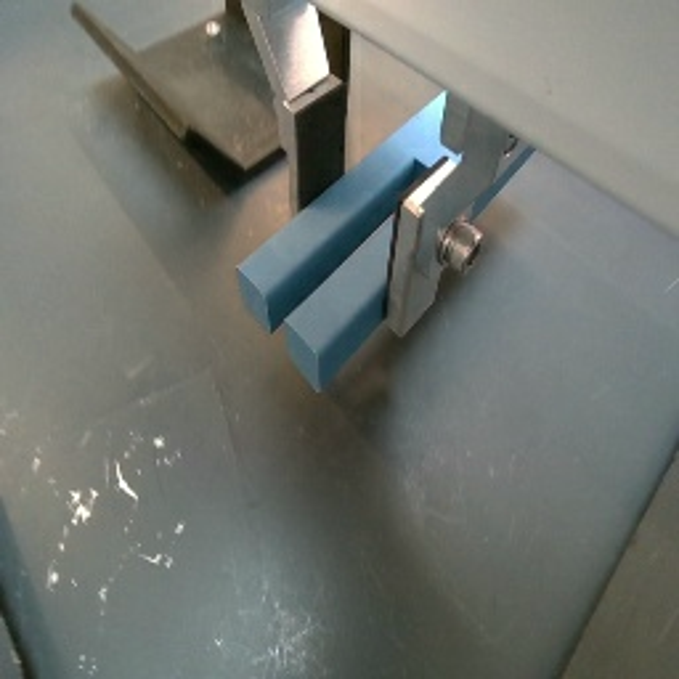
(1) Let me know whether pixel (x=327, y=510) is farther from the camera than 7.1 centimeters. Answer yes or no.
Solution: yes
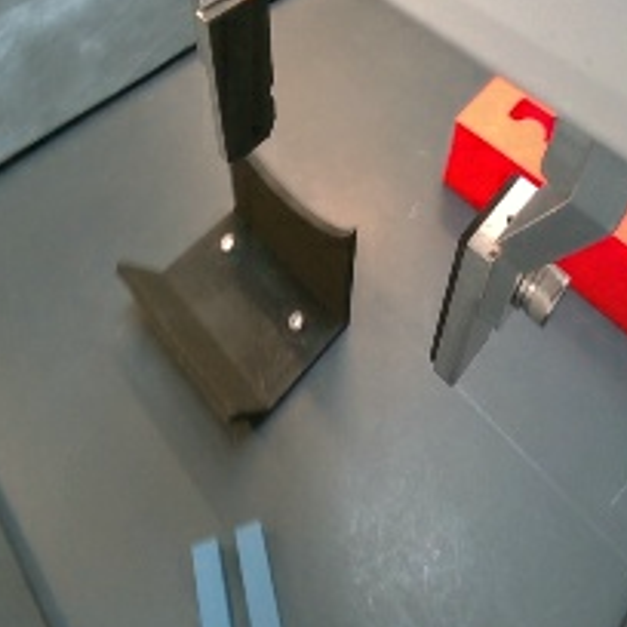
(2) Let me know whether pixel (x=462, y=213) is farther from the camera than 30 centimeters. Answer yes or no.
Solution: yes
